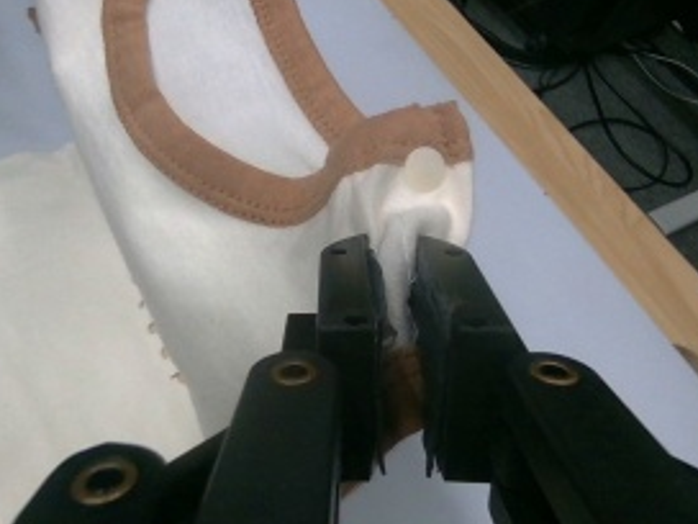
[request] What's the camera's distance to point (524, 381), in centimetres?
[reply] 6.8 centimetres
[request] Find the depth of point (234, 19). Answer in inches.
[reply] 5.5 inches
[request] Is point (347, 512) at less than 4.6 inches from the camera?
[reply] Nope
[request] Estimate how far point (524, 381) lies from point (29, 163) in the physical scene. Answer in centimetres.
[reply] 31.0 centimetres
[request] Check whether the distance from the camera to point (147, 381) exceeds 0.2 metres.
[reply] Yep
